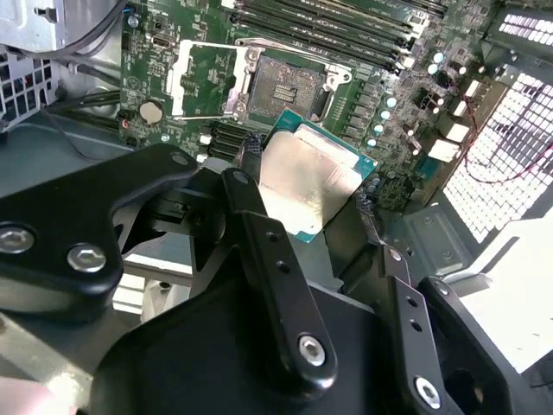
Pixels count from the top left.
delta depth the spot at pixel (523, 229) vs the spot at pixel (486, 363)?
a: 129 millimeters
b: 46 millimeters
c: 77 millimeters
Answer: a
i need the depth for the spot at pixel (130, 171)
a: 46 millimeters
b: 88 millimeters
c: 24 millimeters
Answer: b
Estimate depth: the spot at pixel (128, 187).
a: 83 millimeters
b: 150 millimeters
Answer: a
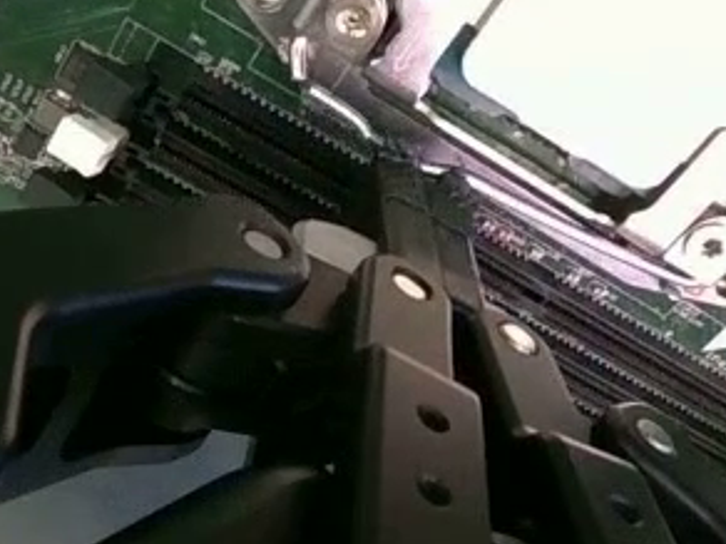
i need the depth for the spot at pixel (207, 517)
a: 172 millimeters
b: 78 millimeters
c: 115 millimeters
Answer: b
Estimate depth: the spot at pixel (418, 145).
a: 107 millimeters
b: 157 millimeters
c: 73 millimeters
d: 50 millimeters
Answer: b
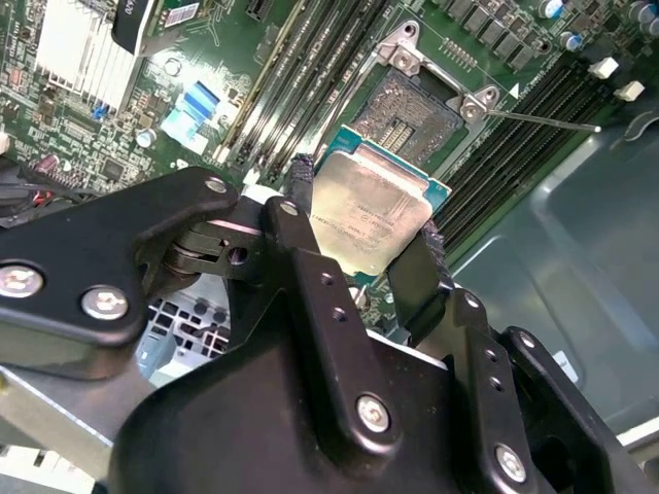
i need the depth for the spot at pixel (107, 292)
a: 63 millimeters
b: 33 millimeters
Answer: a
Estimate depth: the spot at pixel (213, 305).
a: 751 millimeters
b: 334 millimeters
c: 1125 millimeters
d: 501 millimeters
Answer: b
